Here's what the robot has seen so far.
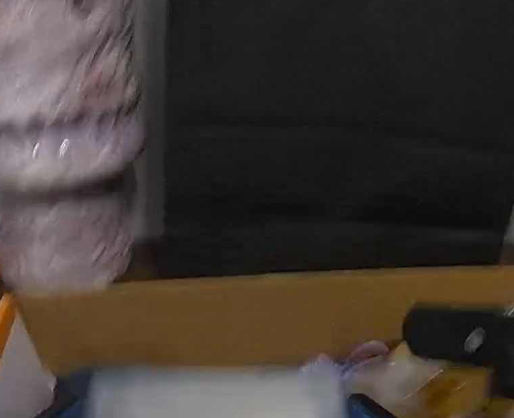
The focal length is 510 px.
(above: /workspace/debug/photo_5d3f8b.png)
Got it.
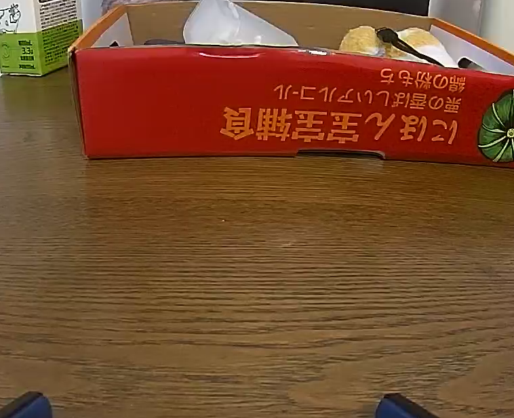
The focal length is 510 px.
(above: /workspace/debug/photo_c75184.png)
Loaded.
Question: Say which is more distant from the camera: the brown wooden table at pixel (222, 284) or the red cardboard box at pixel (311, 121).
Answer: The red cardboard box.

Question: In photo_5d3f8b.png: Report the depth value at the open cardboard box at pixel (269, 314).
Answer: 26.7 centimetres.

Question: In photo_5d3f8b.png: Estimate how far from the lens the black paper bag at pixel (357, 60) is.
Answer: 29.6 centimetres.

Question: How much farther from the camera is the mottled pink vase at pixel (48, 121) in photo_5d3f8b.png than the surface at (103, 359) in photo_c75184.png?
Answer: 10.8 centimetres.

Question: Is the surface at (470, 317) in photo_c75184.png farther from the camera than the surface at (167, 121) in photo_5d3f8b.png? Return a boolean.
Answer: False

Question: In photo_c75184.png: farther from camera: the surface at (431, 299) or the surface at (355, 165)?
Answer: The surface at (355, 165).

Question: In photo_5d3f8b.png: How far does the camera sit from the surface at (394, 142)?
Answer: 31.8 centimetres.

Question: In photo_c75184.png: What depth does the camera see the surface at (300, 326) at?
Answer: 18.8 centimetres.

